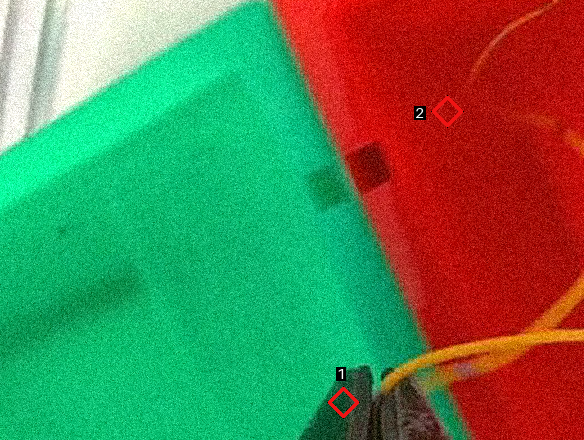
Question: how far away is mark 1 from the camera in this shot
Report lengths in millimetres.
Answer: 124

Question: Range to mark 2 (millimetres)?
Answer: 190

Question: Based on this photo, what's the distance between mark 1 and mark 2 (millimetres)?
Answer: 86

